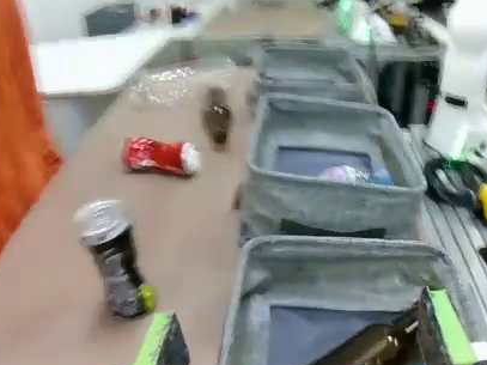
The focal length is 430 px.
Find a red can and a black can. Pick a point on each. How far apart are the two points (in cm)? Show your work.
Red can: at (159, 154), depth ≈ 66.9 cm
Black can: at (117, 257), depth ≈ 39.2 cm
Difference in the image plane ≈ 13.3 cm
Depth difference = 66.9 - 39.2 = 27.7 cm
Distance = √(difference in the image plane² + depth difference²) = √(13.3² + 27.7²) = 30.7 cm
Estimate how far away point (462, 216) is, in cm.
83.2
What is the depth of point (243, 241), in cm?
54.6
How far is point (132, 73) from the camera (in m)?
1.167
